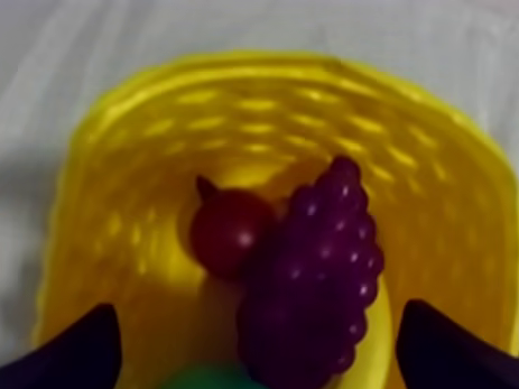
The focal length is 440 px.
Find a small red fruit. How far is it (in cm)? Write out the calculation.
Position in the image: (232, 229)
Opposite edges: (213, 275), (239, 189)
Size in pixels = √((239 − 213)² + (275 − 189)²) = 90 px
Actual size ≈ 5.2 cm
Distance from the camera = focal length × actual size / size in pixels = 440 × 5.2 / 90 = 25.4 cm
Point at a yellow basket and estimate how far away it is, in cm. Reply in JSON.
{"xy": [459, 191], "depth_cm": 20.1}
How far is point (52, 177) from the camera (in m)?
0.28
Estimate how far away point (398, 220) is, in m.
0.24
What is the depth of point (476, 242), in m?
0.19
